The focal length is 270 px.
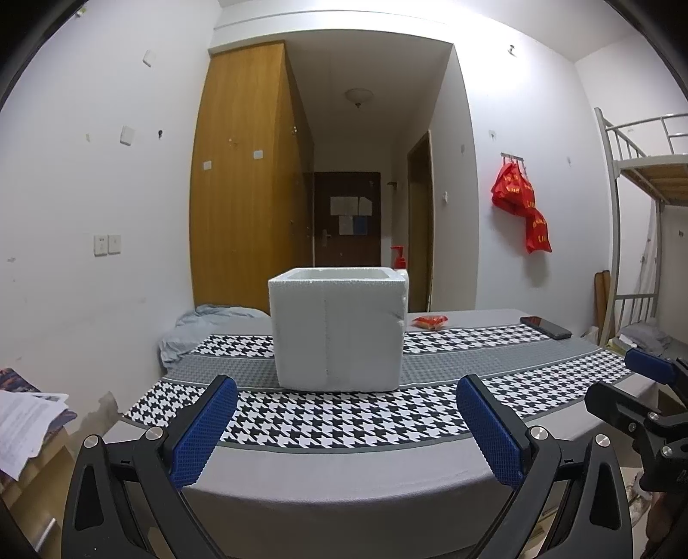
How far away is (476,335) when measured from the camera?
1.866 ft

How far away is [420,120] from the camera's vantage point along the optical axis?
2226mm

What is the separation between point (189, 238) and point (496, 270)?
2022 mm

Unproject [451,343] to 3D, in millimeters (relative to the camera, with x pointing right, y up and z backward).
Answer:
(226, -95, -529)

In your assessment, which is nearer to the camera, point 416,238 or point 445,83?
point 445,83

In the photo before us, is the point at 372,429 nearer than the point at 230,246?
Yes

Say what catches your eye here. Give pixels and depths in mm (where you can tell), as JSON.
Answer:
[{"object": "grey-blue cloth", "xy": [207, 327]}, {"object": "white foam box", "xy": [339, 329], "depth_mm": 343}]

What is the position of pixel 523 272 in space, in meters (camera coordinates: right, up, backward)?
(1.218, 0.180, -1.512)

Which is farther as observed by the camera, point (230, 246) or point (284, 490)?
point (230, 246)

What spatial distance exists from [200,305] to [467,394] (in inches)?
72.91

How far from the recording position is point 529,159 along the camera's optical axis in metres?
1.342

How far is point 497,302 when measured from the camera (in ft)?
5.086

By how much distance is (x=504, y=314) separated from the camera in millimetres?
727

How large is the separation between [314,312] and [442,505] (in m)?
0.272

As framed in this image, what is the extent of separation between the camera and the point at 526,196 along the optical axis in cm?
128.7

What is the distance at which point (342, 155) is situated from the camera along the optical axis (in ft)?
12.368

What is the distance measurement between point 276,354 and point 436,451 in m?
0.242

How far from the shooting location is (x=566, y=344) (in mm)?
457
